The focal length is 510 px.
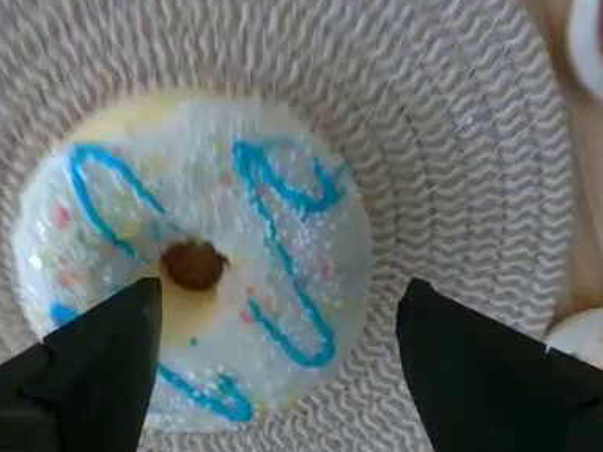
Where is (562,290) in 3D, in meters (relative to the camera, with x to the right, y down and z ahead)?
(0.078, 0.019, 0.163)

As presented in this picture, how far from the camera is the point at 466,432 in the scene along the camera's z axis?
0.276 ft

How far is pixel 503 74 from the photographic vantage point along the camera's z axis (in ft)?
0.456

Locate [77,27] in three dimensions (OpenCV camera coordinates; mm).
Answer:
(-57, -51, 123)

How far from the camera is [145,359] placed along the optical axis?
0.090 metres

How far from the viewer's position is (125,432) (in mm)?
80

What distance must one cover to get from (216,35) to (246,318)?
0.234 ft

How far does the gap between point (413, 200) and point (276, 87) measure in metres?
0.048

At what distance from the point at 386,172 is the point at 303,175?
0.130 ft

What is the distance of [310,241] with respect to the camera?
108mm

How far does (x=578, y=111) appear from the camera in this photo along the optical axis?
151 mm

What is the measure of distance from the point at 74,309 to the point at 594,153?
5.74 inches

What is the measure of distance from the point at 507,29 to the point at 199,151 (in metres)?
0.089

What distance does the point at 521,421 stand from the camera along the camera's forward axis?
7.1 centimetres

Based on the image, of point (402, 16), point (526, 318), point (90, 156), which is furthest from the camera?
point (526, 318)

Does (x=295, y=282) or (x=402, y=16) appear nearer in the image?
(x=295, y=282)

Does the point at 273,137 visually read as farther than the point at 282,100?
No

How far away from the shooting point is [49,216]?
0.335ft

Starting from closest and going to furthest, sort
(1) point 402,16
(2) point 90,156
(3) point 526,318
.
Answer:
1. (2) point 90,156
2. (1) point 402,16
3. (3) point 526,318

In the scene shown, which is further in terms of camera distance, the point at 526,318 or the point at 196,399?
the point at 526,318

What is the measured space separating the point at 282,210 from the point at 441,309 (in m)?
0.036

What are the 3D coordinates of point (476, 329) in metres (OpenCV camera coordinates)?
(0.028, 0.017, 0.086)

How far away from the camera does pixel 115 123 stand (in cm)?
10.4
